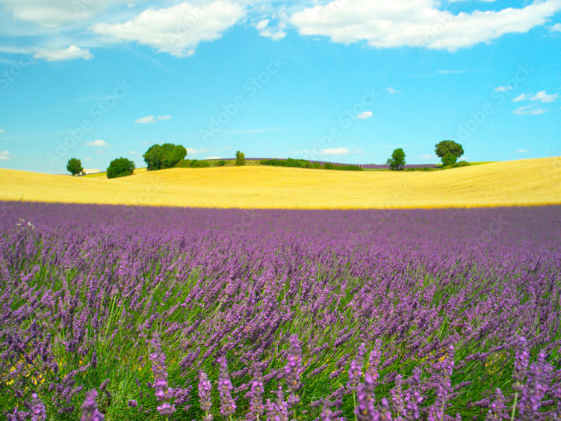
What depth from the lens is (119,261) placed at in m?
2.85

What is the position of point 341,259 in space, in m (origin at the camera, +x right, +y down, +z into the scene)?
(0.55, 0.44, 3.55)

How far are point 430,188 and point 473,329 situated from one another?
24798 mm

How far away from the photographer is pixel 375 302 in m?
2.58

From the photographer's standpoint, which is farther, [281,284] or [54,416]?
[281,284]

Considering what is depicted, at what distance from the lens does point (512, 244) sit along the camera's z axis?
5521mm

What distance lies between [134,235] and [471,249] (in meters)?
4.03

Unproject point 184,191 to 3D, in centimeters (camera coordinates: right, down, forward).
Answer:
(-604, -121, 2449)

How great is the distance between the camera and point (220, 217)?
9.64 meters

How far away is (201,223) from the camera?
7974mm

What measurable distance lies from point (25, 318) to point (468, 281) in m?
3.10

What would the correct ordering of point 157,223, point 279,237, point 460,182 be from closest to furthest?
point 279,237, point 157,223, point 460,182

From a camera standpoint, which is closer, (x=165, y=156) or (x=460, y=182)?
(x=460, y=182)

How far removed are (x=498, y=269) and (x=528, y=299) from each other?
0.67m

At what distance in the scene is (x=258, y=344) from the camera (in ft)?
5.79

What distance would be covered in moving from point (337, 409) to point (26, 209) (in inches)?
403

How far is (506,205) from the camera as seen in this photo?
17.4 meters

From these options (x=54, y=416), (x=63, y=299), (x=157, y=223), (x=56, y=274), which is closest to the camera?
(x=54, y=416)

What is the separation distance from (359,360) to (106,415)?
115 centimetres

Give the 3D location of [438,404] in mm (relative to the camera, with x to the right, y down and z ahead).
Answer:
(418, 513, 1027)

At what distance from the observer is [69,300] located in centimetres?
192

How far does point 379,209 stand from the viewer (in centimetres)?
1494

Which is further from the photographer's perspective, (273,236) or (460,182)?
(460,182)
